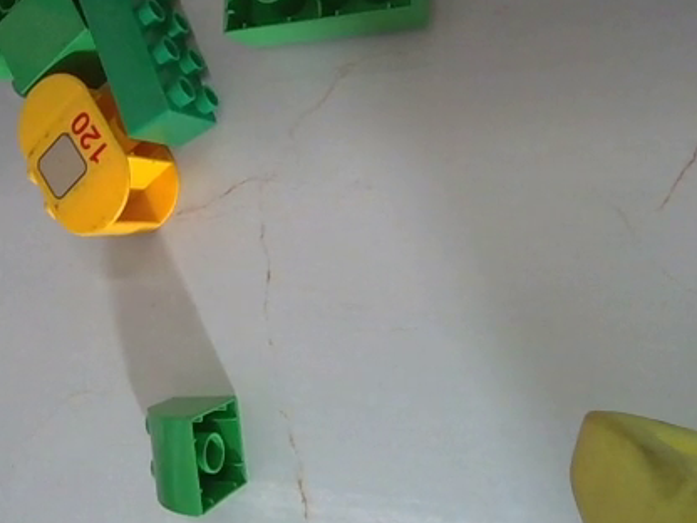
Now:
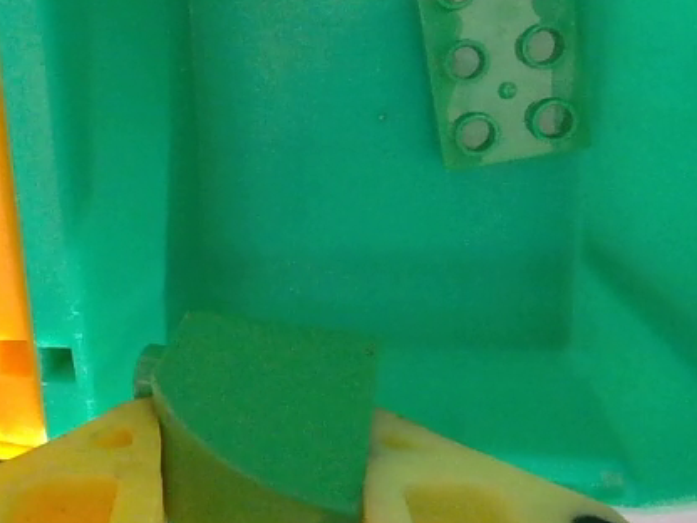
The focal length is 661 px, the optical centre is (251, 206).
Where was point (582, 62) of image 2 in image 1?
out of view
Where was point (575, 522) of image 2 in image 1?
on the gripper
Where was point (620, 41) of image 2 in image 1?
out of view
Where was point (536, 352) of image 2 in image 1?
out of view
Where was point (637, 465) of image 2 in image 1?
out of view
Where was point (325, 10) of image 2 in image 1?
out of view
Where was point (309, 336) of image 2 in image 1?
out of view
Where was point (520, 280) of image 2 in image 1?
out of view
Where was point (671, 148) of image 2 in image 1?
out of view
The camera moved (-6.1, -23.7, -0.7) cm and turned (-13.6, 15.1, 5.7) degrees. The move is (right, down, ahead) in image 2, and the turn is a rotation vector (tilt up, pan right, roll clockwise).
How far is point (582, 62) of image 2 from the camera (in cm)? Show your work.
In image 1: out of view, so can't triangulate
Estimated depth ≈ 13.9 cm
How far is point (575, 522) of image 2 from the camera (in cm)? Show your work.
In image 1: it moves with the camera, so can't triangulate
Estimated depth ≈ 6.2 cm
